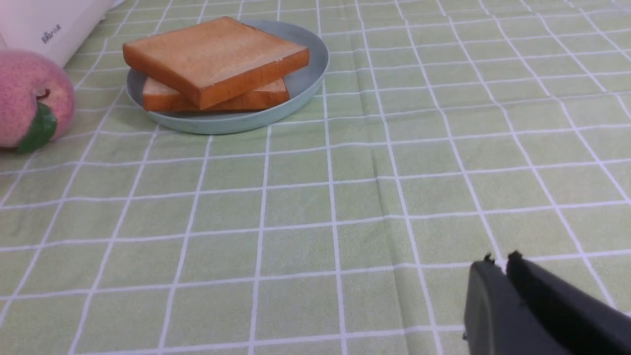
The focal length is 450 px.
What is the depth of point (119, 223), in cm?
30.5
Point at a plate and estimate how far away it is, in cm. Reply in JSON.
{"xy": [303, 82], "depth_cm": 41.3}
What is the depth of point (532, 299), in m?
0.090
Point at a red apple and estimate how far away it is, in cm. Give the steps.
Position in the image: (36, 85)
Endpoints: (37, 53), (37, 148)
Size in pixels = 148 - 53 = 95 px
True size ≈ 7.4 cm
Distance = focal length * true size / size in pixels = 450 * 7.4 / 95 = 35.1 cm
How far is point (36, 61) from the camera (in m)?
0.343
